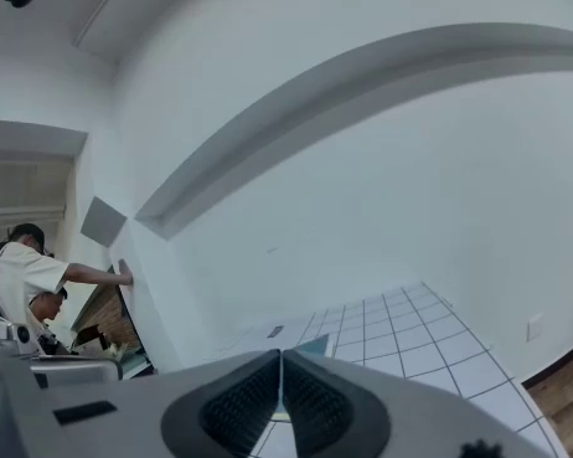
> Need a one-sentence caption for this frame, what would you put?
A gripper faces a white tiled surface in a white-walled room, with people off to the left.
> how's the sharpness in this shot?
Soft and slightly blurry
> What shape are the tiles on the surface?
Square
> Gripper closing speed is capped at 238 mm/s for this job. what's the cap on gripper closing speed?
238 mm/s
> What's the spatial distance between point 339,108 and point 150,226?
1.018 meters
